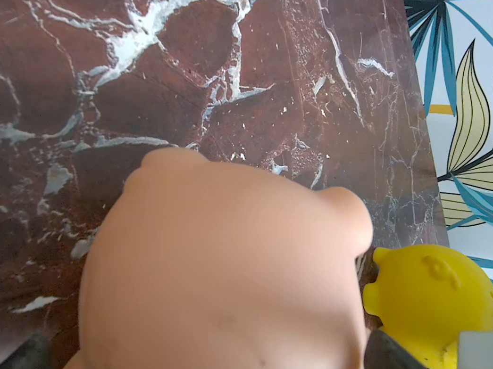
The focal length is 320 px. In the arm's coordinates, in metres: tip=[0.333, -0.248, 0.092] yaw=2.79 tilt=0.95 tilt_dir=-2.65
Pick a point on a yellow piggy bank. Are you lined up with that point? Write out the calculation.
Yellow piggy bank: pixel (432, 297)
Where the gripper would land, going straight down: (98, 304)
Error right in the picture ≈ 0.279 m
Error up in the picture ≈ -0.025 m, after correcting for the viewing angle (in raw pixels, the point is above the landing spot)
Picture right, in the arm's axes = (cos(yaw), sin(yaw)) = (cos(2.79), sin(2.79)) = (-0.939, 0.344)
Picture up, in the arm's axes = (-sin(yaw), cos(yaw)) = (-0.344, -0.939)
Move = error right × picture right + error up × picture up = 0.279 × (-0.939, 0.344) + (-0.025) × (-0.344, -0.939) = (-0.253, 0.119) m
New position = tip + move = (0.333, -0.248) + (-0.253, 0.119) = (0.080, -0.129) m
Distance to move = √((-0.253)² + 0.119²) = 0.280 m
Lined up (within 0.02 m)? 0.280 ≥ 0.02, so no
